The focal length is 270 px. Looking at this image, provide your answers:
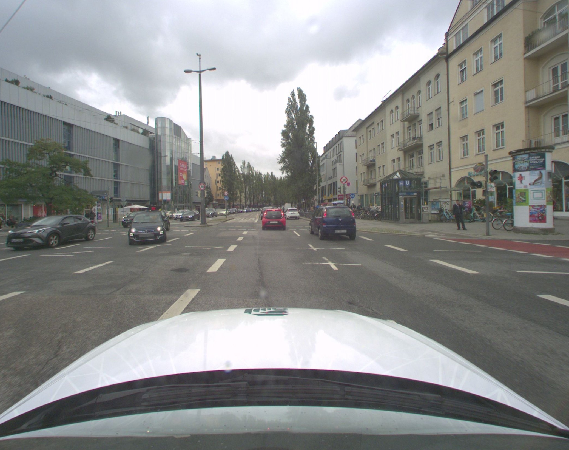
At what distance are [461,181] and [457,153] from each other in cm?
286

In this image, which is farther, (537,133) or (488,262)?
(537,133)

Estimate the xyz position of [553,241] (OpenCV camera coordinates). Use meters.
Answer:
(10.35, 0.58, 11.32)

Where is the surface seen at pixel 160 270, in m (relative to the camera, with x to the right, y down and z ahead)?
(-3.10, 1.11, 6.44)

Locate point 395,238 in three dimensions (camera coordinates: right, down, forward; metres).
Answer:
(5.11, 0.58, 13.01)

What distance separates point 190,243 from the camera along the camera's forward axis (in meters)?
11.7

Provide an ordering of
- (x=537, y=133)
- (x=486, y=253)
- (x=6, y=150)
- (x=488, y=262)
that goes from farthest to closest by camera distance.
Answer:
(x=6, y=150), (x=537, y=133), (x=486, y=253), (x=488, y=262)

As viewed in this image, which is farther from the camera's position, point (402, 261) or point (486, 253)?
point (486, 253)

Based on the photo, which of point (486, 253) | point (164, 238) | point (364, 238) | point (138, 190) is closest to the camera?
point (486, 253)

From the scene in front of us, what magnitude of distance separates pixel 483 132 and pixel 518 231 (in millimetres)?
20702

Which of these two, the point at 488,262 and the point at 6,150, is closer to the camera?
the point at 488,262

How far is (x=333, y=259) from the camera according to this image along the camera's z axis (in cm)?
792

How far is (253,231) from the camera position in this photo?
1672 cm

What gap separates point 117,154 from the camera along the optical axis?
55.8 meters

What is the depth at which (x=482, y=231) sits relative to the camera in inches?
582

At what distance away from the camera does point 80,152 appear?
46.0 m

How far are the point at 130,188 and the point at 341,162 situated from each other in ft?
171

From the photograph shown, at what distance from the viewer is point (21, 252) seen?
10107 mm

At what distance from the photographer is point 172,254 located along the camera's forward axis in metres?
8.65

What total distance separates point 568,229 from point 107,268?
20.6m

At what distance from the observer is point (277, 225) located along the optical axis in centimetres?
1760

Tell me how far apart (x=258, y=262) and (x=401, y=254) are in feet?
14.8

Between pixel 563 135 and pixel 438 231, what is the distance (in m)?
14.8
